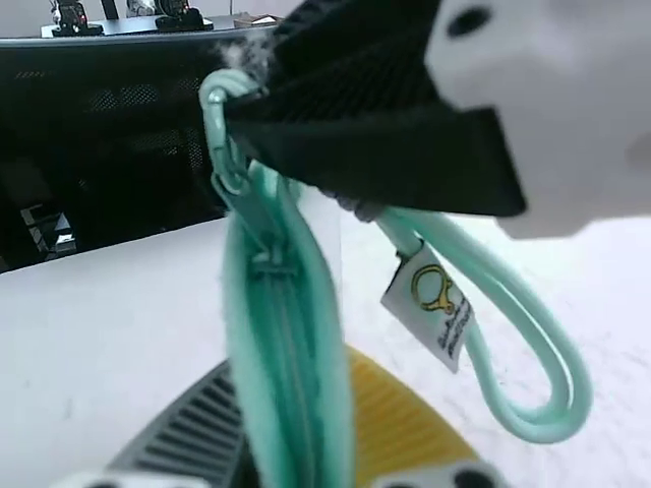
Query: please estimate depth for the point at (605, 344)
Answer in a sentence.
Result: From where the picture was taken, the point at (605, 344) is about 0.35 metres away.
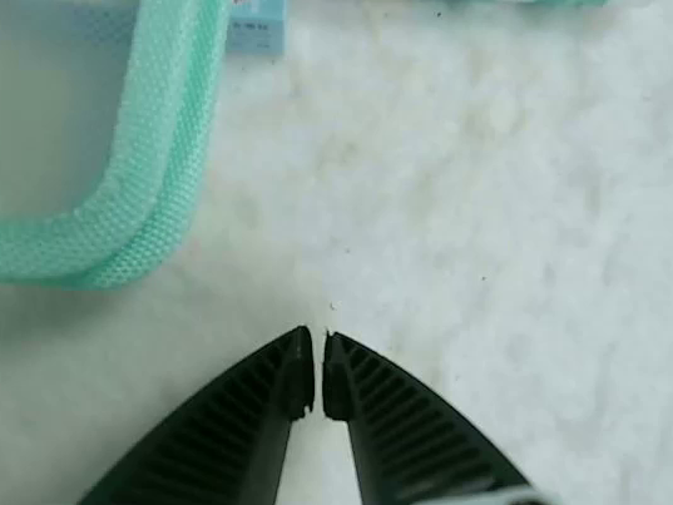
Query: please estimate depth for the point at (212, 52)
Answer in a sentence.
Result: From where the picture was taken, the point at (212, 52) is about 0.12 metres away.
